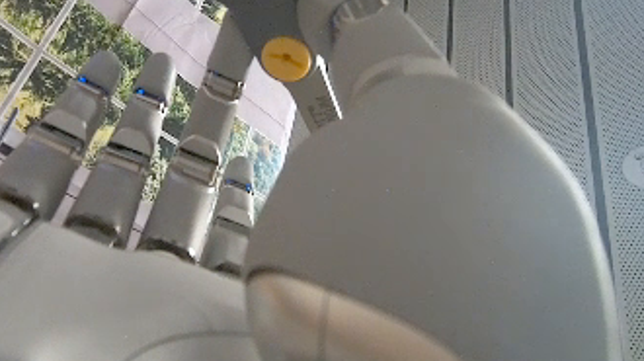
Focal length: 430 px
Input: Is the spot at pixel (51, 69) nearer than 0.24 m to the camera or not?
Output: Nope
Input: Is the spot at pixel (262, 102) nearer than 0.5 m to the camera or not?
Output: Nope
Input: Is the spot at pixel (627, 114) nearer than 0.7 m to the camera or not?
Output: Nope
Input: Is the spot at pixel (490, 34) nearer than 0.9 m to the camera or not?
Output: Nope
